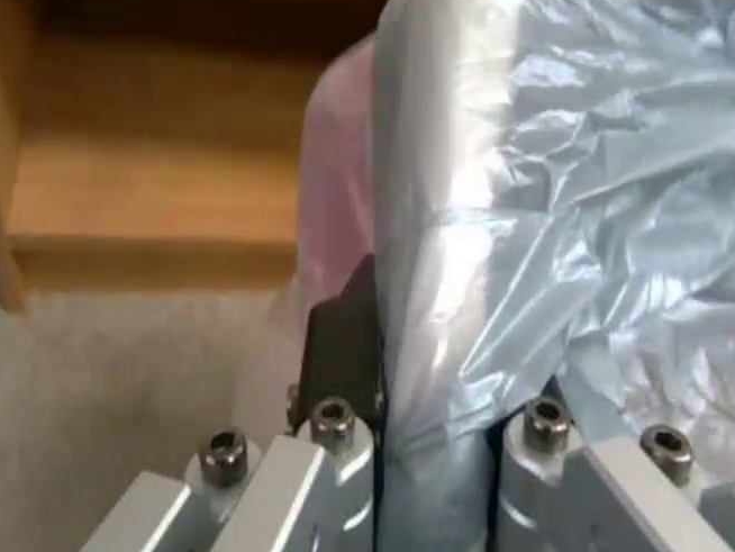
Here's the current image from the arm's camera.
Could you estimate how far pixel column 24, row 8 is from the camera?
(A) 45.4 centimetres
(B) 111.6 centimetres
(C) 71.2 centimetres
A
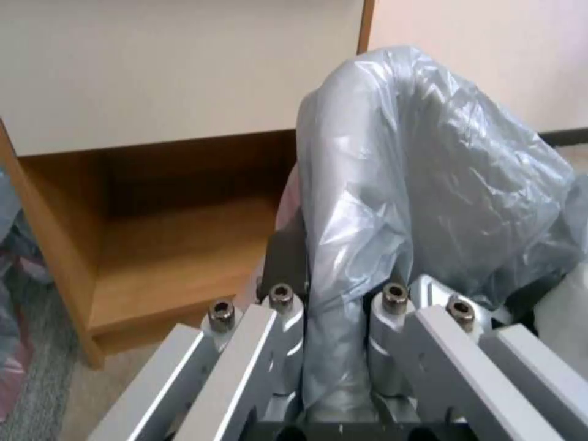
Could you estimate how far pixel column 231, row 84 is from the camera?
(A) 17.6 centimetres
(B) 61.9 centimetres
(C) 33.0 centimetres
C
